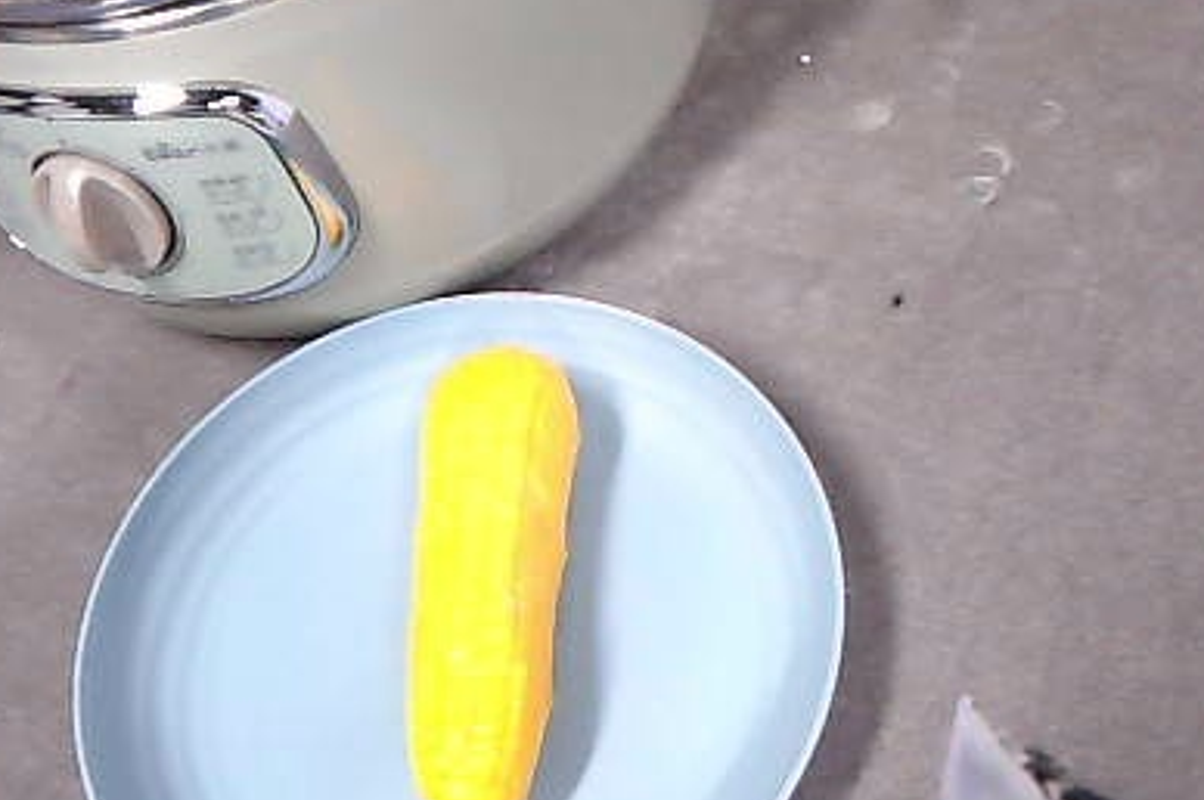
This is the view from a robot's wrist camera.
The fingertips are 8 inches off the table.
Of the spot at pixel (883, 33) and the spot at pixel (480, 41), the spot at pixel (480, 41) is higher.
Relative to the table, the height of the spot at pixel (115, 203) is 4 inches.
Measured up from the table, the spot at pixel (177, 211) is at 3 inches.
